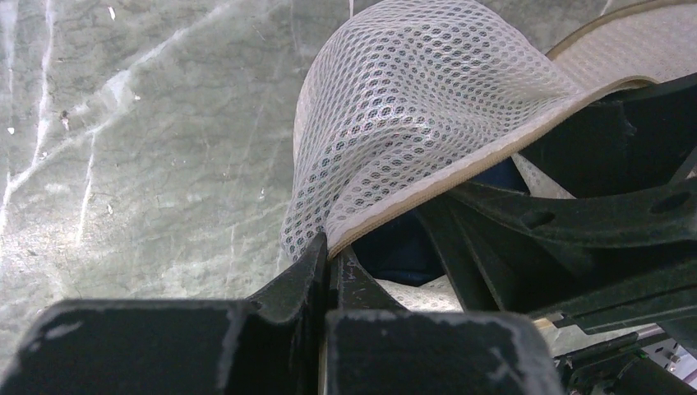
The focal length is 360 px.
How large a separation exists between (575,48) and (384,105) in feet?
0.481

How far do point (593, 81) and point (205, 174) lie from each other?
22.0 centimetres

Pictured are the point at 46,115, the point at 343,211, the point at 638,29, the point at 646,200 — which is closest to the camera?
the point at 646,200

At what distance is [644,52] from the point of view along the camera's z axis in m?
0.184

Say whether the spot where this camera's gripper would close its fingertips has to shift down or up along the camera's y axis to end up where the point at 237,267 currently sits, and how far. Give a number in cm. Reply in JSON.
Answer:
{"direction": "down", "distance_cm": 2.3}

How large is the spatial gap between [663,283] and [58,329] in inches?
4.30

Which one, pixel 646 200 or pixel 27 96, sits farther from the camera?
pixel 27 96

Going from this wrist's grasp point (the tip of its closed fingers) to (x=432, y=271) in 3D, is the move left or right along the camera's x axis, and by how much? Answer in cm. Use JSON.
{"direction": "right", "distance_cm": 5.0}

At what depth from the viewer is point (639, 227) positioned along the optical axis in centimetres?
8.0

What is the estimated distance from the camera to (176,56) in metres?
0.165

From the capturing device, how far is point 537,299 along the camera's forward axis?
0.124m

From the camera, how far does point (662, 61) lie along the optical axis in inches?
7.04

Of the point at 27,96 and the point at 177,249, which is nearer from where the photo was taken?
the point at 27,96

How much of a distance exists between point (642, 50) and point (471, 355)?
0.753 feet

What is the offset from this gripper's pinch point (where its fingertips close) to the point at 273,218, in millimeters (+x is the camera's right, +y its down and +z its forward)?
(-38, -6, 60)

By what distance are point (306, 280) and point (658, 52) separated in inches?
8.46

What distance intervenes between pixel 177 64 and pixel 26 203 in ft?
0.313

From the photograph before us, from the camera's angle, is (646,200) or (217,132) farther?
(217,132)

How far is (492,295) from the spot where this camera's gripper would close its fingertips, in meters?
0.072

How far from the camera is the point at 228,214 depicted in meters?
0.199

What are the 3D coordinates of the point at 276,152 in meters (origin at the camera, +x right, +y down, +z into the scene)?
(-0.039, -0.026, 0.197)

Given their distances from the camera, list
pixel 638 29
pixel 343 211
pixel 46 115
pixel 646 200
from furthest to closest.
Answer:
pixel 638 29 → pixel 46 115 → pixel 343 211 → pixel 646 200

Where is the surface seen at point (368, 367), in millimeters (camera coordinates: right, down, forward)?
(2, 15, 31)

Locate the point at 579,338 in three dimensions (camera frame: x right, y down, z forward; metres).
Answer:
(0.251, 0.150, 0.380)

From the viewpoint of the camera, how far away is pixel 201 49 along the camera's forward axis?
0.168m

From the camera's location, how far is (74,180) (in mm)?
167

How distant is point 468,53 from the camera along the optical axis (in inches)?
5.93
